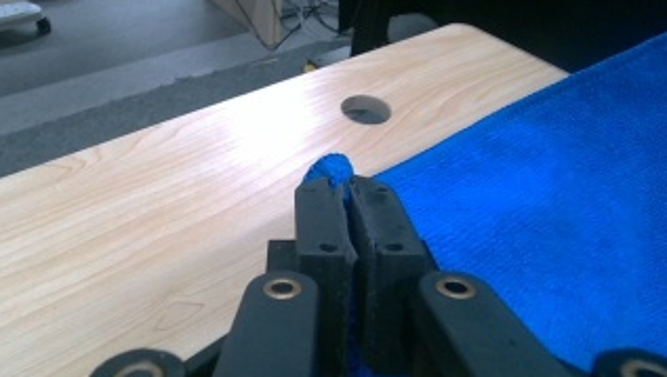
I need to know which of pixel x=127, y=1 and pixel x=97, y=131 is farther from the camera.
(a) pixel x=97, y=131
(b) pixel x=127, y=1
(b) pixel x=127, y=1

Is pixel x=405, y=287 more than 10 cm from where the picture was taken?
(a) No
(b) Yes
(a) No

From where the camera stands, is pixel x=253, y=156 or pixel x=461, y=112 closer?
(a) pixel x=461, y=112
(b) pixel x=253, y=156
(b) pixel x=253, y=156

